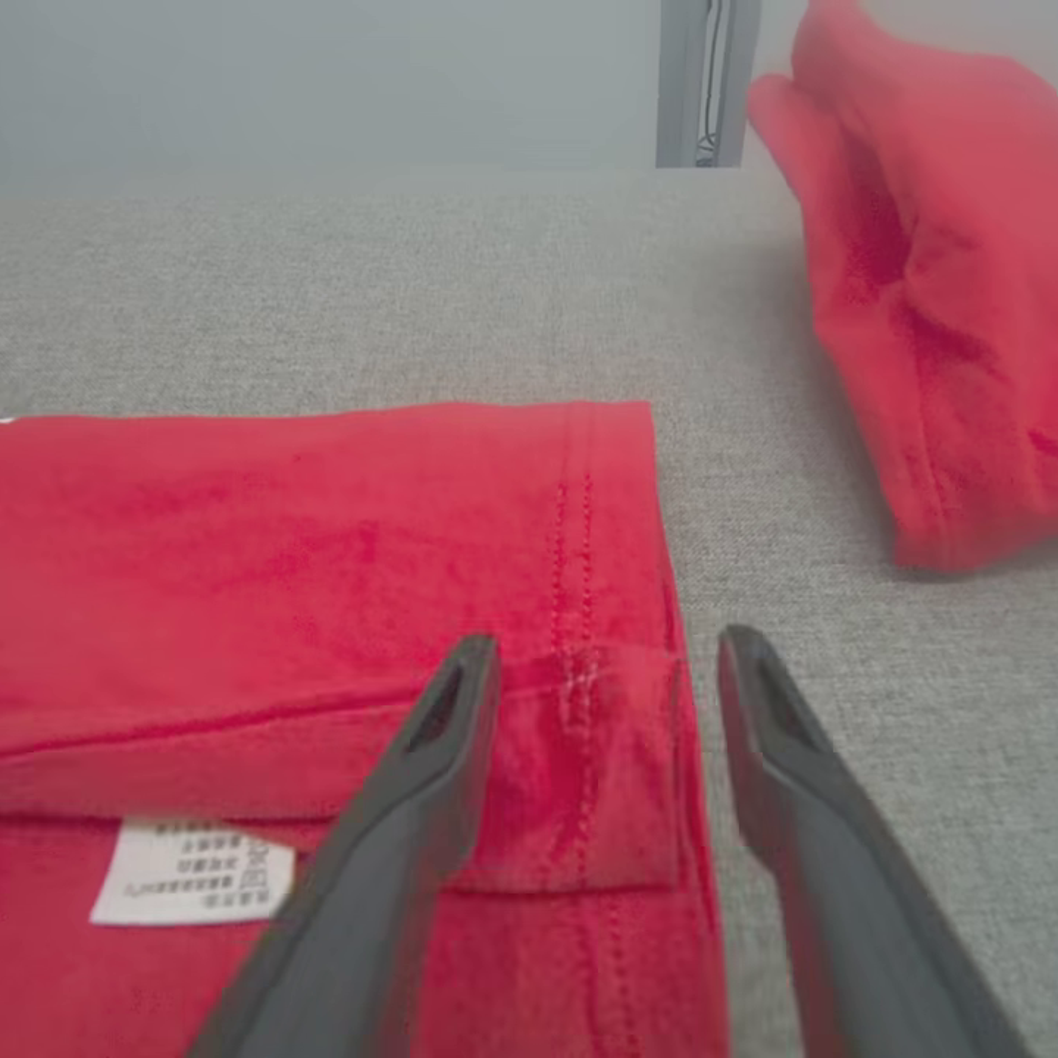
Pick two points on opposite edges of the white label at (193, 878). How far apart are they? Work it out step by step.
True span: about 1.3 cm
Edges: (193, 826), (193, 925)
Span in the image = 925 - 826 = 99 px
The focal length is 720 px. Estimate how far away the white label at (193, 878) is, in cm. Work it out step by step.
Distance = focal length * true span / span in the image = 720 * 1.3 / 99 = 9.5 cm
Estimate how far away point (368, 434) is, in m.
0.150
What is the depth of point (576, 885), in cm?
9.9
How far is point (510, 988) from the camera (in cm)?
9.6
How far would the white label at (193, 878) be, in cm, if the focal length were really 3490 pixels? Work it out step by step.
Distance = focal length * true span / span in the image = 3490 * 1.3 / 99 = 45.8 cm
